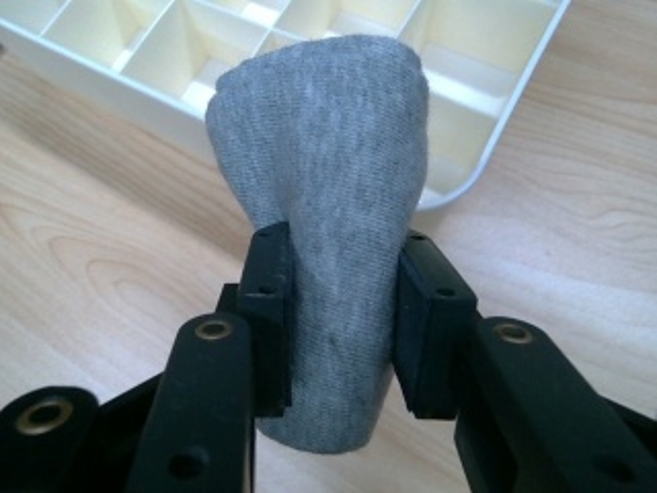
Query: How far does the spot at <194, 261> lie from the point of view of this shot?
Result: Roughly 23.5 cm from the viewpoint.
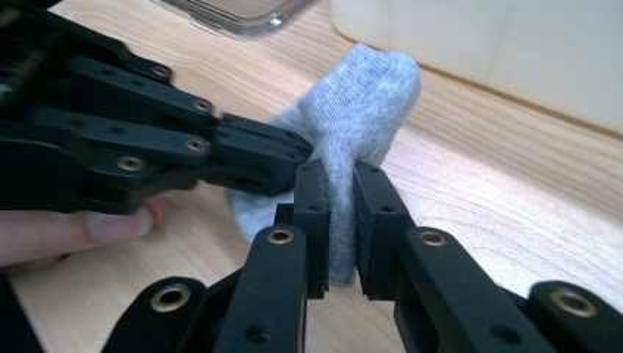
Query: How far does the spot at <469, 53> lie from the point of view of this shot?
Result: Roughly 15.5 cm from the viewpoint.
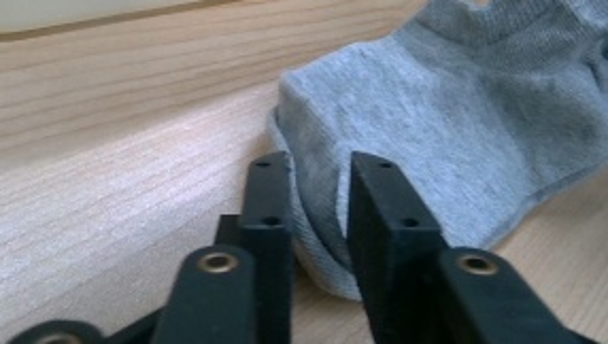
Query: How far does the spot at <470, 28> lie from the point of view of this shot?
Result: Roughly 16.5 cm from the viewpoint.
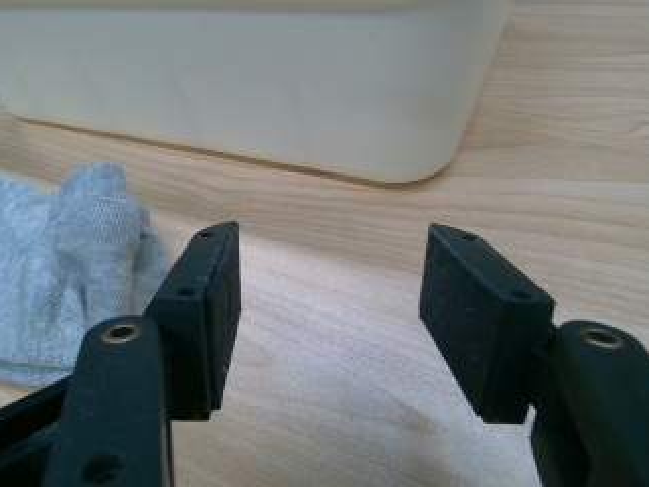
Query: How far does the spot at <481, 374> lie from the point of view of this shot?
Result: Roughly 7.6 cm from the viewpoint.
